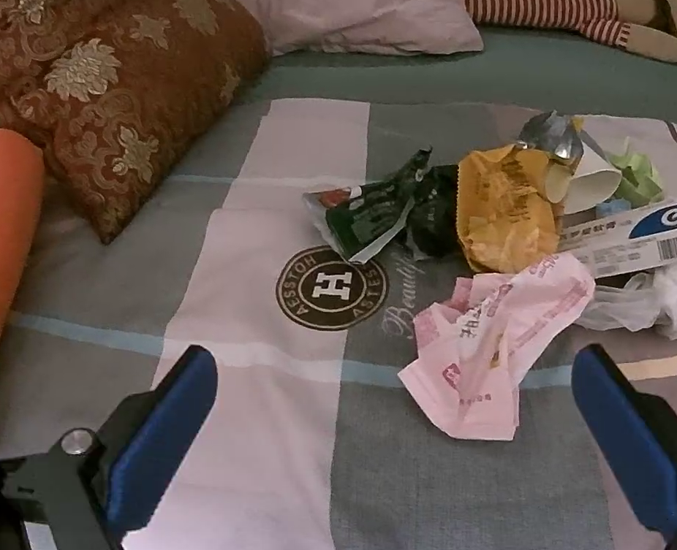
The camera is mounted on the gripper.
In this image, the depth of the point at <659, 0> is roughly 70.9 centimetres.
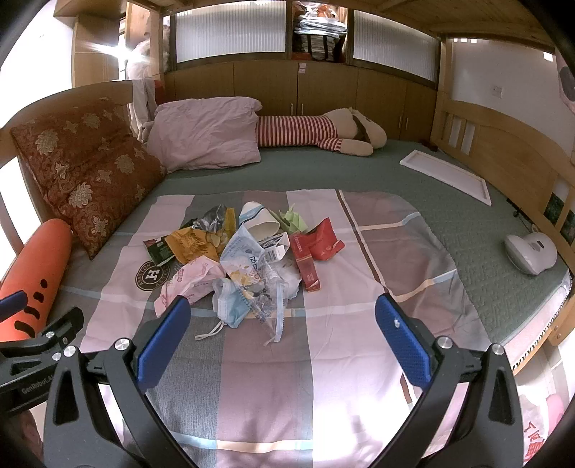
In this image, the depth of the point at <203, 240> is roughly 33.8 centimetres.
